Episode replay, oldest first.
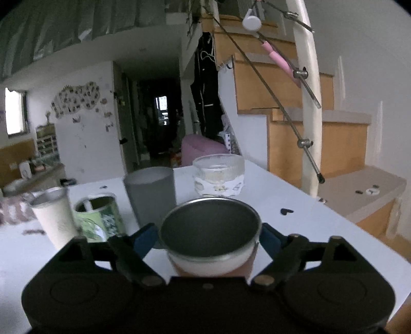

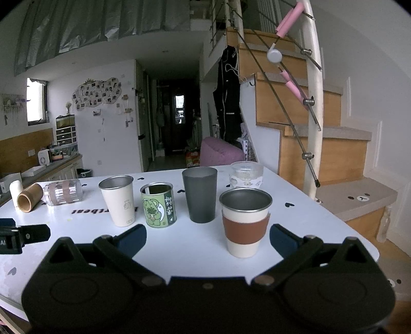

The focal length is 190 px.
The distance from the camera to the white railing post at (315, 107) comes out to 48.4 centimeters.
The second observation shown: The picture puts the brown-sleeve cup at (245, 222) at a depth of 26.8 centimeters.
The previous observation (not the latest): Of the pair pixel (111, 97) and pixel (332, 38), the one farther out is pixel (111, 97).
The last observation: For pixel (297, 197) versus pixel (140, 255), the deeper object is pixel (297, 197).
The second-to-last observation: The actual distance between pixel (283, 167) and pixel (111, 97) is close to 274.3 centimeters.
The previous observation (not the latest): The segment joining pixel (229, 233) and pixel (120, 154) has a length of 291.6 centimeters.
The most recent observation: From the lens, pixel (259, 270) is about 27.3 centimeters away.
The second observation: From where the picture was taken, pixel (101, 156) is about 279.6 centimeters away.
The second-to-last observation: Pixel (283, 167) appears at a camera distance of 56.9 centimeters.
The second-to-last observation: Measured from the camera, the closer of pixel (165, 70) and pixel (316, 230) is pixel (316, 230).
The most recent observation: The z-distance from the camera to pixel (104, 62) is 222.8 centimeters.
